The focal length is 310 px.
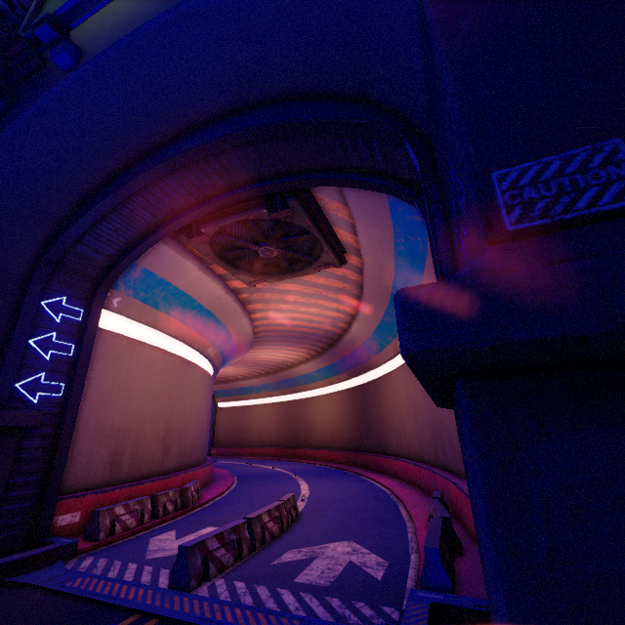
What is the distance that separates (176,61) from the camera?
7867mm

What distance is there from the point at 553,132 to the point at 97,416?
628 inches

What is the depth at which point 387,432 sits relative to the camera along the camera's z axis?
83.7ft

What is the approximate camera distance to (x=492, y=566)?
5.27 feet

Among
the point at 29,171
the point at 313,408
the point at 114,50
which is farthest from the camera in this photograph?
the point at 313,408

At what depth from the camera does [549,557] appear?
1.52m

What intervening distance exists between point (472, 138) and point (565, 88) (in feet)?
2.65

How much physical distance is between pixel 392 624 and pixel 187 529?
9179 millimetres

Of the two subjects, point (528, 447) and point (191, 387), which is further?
point (191, 387)

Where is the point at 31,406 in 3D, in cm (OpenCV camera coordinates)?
(-922, 309, 1026)

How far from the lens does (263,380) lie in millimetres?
46812

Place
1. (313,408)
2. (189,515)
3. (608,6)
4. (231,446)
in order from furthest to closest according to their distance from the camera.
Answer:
(231,446) > (313,408) > (189,515) > (608,6)

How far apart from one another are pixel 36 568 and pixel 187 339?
38.9ft

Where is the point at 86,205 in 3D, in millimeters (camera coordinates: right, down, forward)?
(-7822, -3700, 10812)

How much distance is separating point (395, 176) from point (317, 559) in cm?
1085

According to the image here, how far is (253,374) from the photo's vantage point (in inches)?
1855

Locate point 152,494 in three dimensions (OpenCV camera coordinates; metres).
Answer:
(-6.75, 7.69, 13.20)

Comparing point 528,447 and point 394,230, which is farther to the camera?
point 394,230

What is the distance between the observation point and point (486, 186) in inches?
107

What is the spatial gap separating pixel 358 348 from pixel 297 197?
19.5 m

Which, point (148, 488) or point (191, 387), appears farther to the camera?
point (191, 387)

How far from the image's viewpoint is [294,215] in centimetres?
1173

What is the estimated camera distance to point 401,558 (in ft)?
28.3
